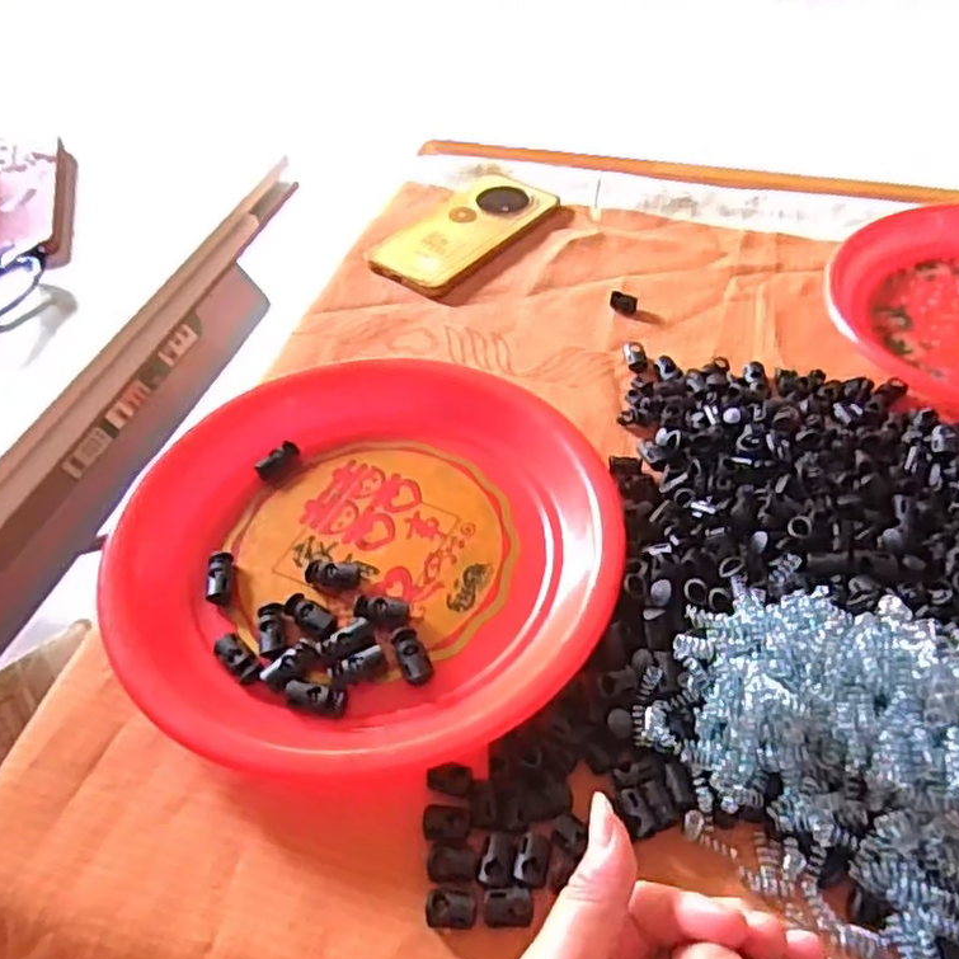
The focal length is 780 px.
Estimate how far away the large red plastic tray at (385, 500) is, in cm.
41.7
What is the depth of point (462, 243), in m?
0.616
